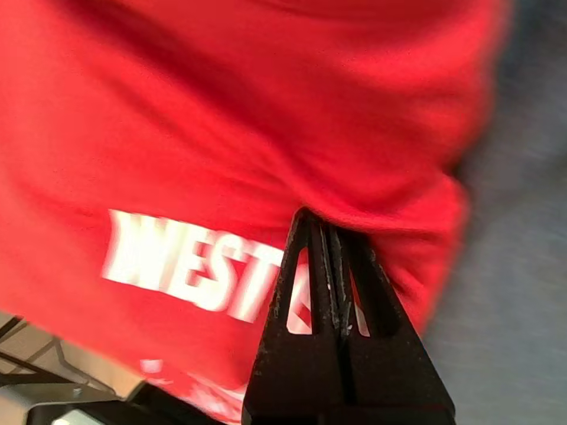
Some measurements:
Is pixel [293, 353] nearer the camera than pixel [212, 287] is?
Yes.
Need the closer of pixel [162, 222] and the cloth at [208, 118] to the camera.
The cloth at [208, 118].
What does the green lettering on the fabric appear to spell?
The lettering is white, not green; it appears to include "WEST".
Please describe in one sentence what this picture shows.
A black gripper is positioned against a piece of red fabric with white lettering, with a dark bluish-grey surface to the right and some dark, thin objects at the lower left.
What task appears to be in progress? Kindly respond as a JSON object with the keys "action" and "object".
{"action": "grasping or manipulating", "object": "red fabric item, possibly a garment"}
